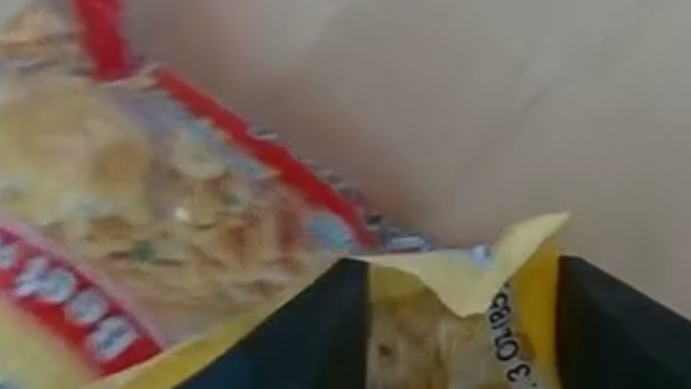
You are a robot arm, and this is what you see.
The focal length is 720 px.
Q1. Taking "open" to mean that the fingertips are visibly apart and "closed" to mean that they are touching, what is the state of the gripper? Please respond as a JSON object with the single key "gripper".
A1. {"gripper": "open"}

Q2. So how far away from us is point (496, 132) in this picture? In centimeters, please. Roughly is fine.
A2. 16 cm or so.

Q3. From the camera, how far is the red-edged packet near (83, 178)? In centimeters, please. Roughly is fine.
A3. It's roughly 14 cm from the lens.

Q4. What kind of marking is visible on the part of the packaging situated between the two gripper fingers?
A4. Dark printed text

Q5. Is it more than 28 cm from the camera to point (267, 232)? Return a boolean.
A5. false

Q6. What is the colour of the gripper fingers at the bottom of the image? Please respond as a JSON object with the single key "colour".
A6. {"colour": "black"}

